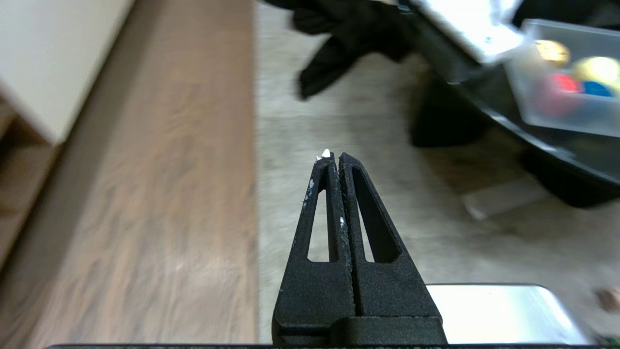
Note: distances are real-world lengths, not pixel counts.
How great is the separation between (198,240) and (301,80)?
0.583 m

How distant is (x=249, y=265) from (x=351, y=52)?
31.12 inches

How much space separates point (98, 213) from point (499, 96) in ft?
2.941

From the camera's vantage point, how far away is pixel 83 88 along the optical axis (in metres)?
0.819

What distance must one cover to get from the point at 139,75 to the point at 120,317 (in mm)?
736

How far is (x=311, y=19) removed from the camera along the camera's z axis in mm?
1216

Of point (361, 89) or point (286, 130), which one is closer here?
point (286, 130)

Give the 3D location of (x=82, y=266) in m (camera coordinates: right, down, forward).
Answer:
(-0.513, 0.197, 0.714)

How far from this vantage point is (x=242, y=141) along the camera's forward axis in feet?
3.059

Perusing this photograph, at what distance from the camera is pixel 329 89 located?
1.072 m

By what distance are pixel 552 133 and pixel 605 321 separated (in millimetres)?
571

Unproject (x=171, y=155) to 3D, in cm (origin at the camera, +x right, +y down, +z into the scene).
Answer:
(-38.7, -6.4, 88.6)

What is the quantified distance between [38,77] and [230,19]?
72.3 cm

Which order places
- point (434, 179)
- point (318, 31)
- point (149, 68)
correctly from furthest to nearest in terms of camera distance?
point (318, 31), point (149, 68), point (434, 179)

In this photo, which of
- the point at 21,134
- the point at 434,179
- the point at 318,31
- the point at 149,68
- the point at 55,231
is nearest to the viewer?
the point at 21,134

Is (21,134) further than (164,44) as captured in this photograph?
No

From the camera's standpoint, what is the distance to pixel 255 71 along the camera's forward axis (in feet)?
3.565

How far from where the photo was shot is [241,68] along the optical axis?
3.572 ft

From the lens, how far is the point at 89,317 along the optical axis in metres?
0.665

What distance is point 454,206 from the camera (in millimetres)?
881

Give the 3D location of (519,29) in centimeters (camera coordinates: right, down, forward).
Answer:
(40.5, -28.8, 62.0)

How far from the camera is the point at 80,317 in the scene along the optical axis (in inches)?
26.13

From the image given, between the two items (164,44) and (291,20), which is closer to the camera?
(164,44)
